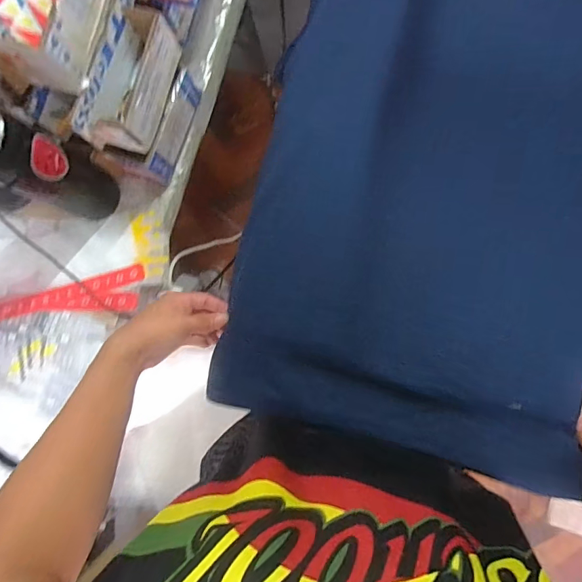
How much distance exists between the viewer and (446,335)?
1.588 feet

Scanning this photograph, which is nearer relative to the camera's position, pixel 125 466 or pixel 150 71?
pixel 150 71

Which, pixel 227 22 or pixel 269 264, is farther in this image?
pixel 227 22

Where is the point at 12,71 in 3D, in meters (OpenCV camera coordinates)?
(-0.313, -0.249, 0.467)

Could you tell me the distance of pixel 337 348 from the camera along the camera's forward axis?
1.619 feet

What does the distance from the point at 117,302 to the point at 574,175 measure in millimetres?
641

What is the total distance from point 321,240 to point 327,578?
34.9 centimetres

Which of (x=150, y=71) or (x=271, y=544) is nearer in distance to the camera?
(x=271, y=544)

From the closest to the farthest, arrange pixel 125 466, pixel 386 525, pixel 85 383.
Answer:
pixel 386 525
pixel 85 383
pixel 125 466

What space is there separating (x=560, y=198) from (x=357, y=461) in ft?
1.259

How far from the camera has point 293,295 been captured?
486 millimetres

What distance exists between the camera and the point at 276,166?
479 millimetres

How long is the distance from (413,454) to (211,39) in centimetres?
68.1

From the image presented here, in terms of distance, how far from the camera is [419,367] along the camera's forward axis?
48.8 cm

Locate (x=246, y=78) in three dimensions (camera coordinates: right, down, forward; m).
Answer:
(-0.143, -0.699, 1.326)

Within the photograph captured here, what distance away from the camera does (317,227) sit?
0.493 m

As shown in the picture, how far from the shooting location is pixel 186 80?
0.586m

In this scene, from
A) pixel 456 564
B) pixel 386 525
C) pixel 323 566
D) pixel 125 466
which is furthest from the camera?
pixel 125 466

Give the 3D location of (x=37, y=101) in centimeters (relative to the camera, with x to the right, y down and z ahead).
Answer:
(-31.0, -23.4, 50.8)

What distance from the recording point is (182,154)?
64.6 centimetres

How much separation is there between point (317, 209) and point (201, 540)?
1.185ft

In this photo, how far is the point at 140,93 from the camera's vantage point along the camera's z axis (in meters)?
0.503

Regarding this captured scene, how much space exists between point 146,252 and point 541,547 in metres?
1.400
